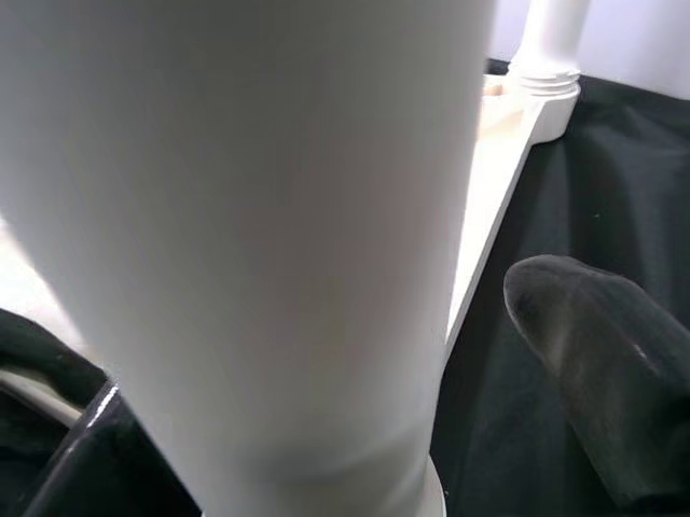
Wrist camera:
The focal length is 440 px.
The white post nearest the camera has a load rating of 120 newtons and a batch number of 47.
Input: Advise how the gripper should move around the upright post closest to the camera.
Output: Back away slowly before turning, since the post is very close and could be bumped or knocked.
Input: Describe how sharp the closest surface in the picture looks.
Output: The closest surface looks soft and blurry, with little visible detail.
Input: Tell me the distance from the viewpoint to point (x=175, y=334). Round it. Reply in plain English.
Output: Somewhere near 0.05 metres.
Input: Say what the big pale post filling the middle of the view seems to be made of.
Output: It looks like smooth white plastic.
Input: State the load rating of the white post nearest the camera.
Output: 120 newtons
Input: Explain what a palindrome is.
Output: A palindrome is a word or phrase that reads the same forwards and backwards, such as "level".
